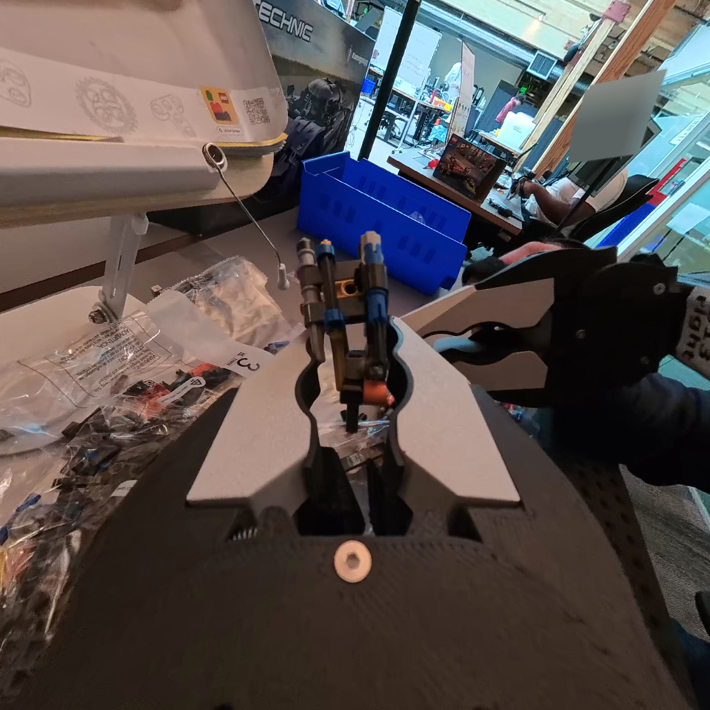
Input: How far is point x=53, y=623 located from point x=541, y=277? I need it in meters.
Output: 0.27
Input: How far is point x=364, y=489 located from point x=660, y=191? I need it in meters.
Output: 5.21
Input: How far is point x=651, y=481 located from point x=364, y=220? I need it in meters.
Output: 0.50
Input: Given 0.2 meters, is point x=565, y=287 nearer the camera than that? True or false?
Output: true
Input: Could you figure out which of point x=660, y=191 and point x=651, y=481 is farther away?
Output: point x=660, y=191
